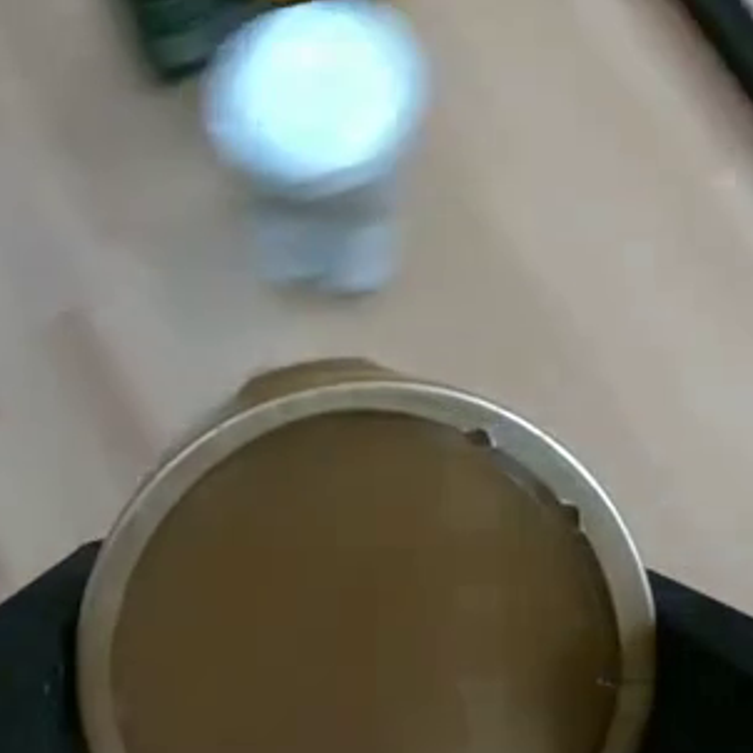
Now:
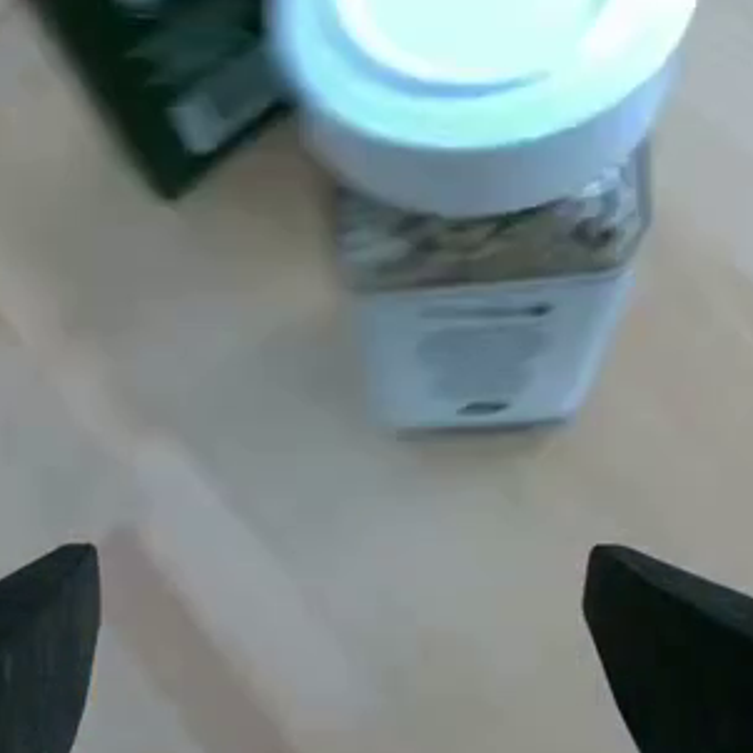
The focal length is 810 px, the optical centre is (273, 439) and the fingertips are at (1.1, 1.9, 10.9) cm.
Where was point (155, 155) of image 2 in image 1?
[151, 56]
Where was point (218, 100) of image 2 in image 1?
[204, 36]
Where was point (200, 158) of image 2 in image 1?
[181, 66]
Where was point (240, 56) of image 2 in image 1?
[221, 10]
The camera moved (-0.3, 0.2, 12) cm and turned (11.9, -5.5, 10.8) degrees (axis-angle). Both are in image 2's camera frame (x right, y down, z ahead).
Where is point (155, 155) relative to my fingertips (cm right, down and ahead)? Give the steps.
In image 1: (151, 56)
Lens distortion: small
With the camera's turn undone = (151, 56) rotated by (-11.9, 5.5, -10.8) degrees = (186, 268)
Parallax in y = 268 - 155 = 113 px
Pixels from centre = 268 - 439 = -171 px
Depth = (focal length * move down - pixels from centre * move ahead) / parallax = (810 * 0.2 - (-171) * 12) / 113 = (162 - (-2052)) / 113 = 2214 / 113 = 19.6 cm
Right of the camera = (x - centre x) * depth / focal length = (155 - 273) * 19.6 / 810 = -2.9 cm
Down from the camera = (y - centre y) * depth / focal length = (155 - 439) * 19.6 / 810 = -6.9 cm
From the fingertips = (right, down, depth) - fingertips = (-2.9, -6.9, 19.6) - (1.1, 1.9, 10.9) = (-4.0, -8.8, 8.7) cm
Would closing now pinch that exact spot? no
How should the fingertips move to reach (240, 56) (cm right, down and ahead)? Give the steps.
In image 1: (221, 10)
Lens distortion: small
With the camera's turn undone = (221, 10) rotated by (-11.9, 5.5, -10.8) degrees = (242, 216)
Parallax in y = 216 - 56 = 160 px
Pixels from centre = 216 - 439 = -223 px
Depth = (focal length * move down - pixels from centre * move ahead) / parallax = (810 * 0.2 - (-223) * 12) / 160 = (162 - (-2676)) / 160 = 2838 / 160 = 17.7 cm
Right of the camera = (x - centre x) * depth / focal length = (240 - 273) * 17.7 / 810 = -0.7 cm
Down from the camera = (y - centre y) * depth / focal length = (56 - 439) * 17.7 / 810 = -8.4 cm
From the fingertips = (right, down, depth) - fingertips = (-0.7, -8.4, 17.7) - (1.1, 1.9, 10.9) = (-1.8, -10.3, 6.8) cm
Would closing now pinch that exact spot? no
